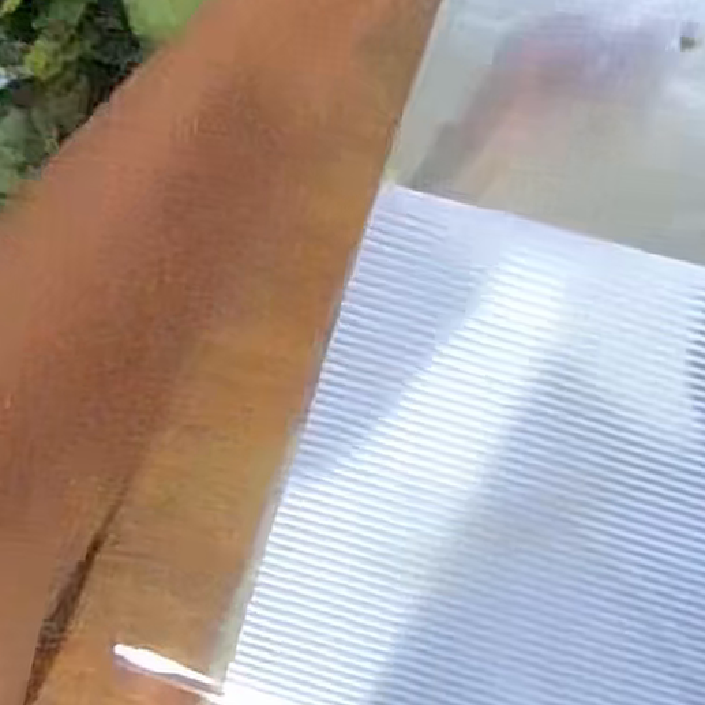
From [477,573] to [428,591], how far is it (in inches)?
0.68

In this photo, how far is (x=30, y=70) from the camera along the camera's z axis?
1.565ft

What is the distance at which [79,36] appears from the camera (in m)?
0.478

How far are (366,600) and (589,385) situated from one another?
0.103m

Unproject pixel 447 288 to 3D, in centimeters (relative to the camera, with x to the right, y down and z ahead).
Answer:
(3.1, -2.1, 34.6)

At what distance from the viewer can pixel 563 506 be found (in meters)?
0.350

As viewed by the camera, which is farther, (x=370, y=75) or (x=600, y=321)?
(x=370, y=75)

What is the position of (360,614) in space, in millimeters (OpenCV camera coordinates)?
(3, 87, 355)

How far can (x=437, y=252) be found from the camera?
0.344 meters

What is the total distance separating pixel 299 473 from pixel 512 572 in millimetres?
78

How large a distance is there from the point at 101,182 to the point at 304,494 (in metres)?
0.121

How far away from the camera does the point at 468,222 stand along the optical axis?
0.344 metres

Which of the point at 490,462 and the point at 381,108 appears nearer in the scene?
the point at 490,462

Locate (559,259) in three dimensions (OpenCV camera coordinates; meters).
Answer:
(0.068, -0.030, 0.343)

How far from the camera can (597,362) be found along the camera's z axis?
345 mm

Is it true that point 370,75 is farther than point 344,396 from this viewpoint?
Yes

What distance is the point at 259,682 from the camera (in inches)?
14.31

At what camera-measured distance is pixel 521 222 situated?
0.344m

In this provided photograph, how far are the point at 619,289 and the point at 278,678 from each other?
0.568 ft

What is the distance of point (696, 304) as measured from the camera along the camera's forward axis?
343 millimetres
